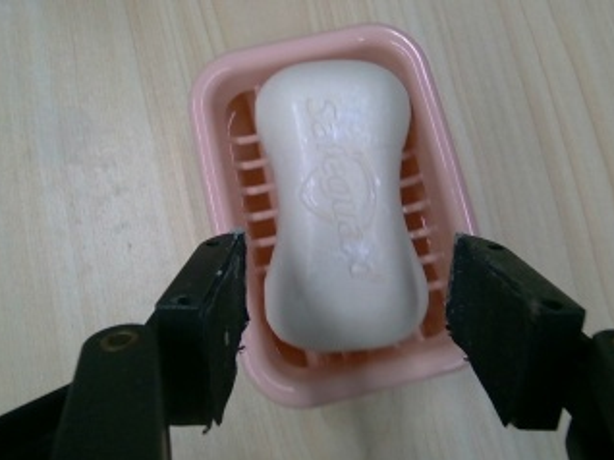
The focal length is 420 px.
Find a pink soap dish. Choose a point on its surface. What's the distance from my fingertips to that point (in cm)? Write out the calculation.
Where the fingertips would meet: pixel (339, 256), depth ≈ 11.2 cm
Pink soap dish: pixel (306, 379), depth ≈ 13.3 cm
Forward = object depth − fingertip depth = 13.3 − 11.2 = 2.1 cm
Right of the fingertips ≈ -0.9 cm
Down from the fingertips ≈ 4.0 cm
Total distance = √(forward² + right² + down²) = √(2.1² + (-0.9)² + 4.0²) = 4.6 cm
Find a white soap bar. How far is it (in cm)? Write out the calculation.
Pixel: (344, 283)
Edges: (326, 63), (350, 348)
Apparent span = √((350 − 326)² + (348 − 63)²) = 286 px
Actual span ≈ 8.8 cm
Distance = focal length × actual span / apparent span = 420 × 8.8 / 286 = 12.9 cm
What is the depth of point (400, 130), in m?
0.13
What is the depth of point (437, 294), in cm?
15.2
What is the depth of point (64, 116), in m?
0.17
